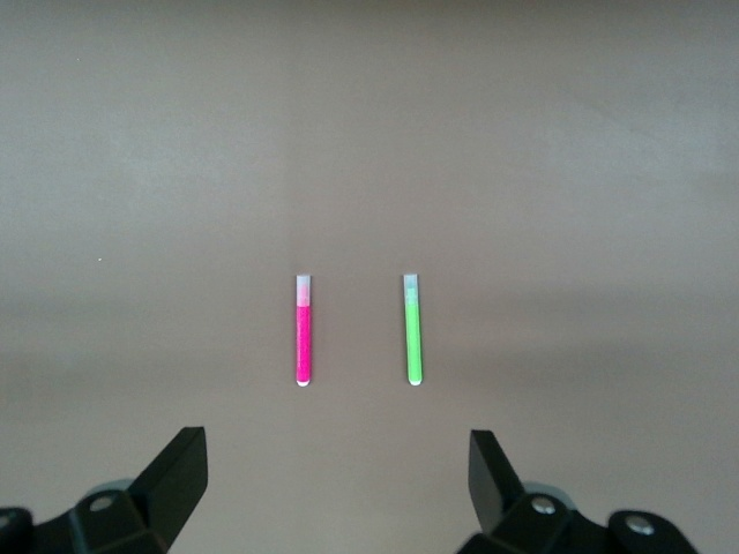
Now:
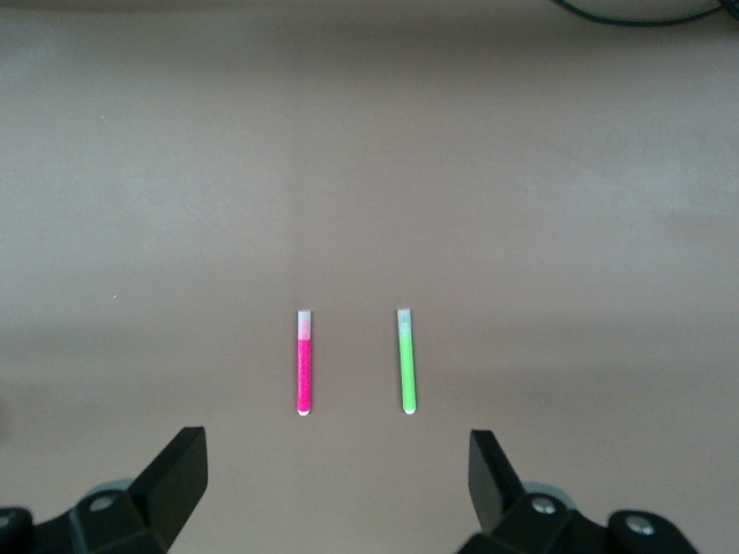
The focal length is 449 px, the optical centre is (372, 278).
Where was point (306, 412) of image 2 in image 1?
[306, 383]
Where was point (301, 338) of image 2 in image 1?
[300, 305]
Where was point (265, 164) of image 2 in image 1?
[259, 114]
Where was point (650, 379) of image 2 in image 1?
[672, 350]
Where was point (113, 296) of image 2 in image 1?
[98, 258]
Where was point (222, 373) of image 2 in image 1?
[216, 341]
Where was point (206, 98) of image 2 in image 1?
[193, 39]
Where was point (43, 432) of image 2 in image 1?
[29, 402]
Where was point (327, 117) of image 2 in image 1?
[328, 61]
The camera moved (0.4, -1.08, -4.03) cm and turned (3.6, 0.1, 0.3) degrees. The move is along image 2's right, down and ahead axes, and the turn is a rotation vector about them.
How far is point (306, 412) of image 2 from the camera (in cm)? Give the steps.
Same point in image 1: (306, 383)
Lens distortion: small
With the camera's turn undone = (306, 383) rotated by (-3.6, -0.1, -0.3) degrees = (305, 414)
Disparity in y = 414 - 412 = 2 px, too small to triangulate
Depth by eye ≈ 56.7 cm
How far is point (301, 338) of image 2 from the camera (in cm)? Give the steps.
Same point in image 1: (300, 305)
Lens distortion: small
With the camera's turn undone = (300, 305) rotated by (-3.6, -0.1, -0.3) degrees = (299, 334)
Disparity in y = 334 - 338 = -4 px, too small to triangulate
Depth by eye ≈ 56.1 cm
